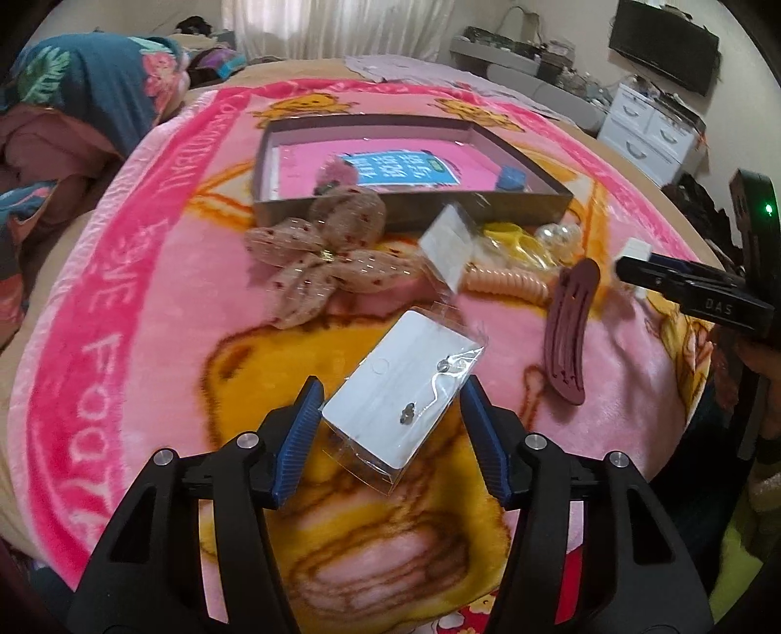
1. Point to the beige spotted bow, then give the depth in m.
[327, 254], 0.183 m
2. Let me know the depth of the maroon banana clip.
0.171 m.
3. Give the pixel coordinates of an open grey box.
[488, 208]
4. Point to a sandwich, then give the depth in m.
Not in view.
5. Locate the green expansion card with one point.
Not in frame.
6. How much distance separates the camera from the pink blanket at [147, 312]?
0.161 m.
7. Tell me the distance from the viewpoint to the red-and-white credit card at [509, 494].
Red-and-white credit card not visible.
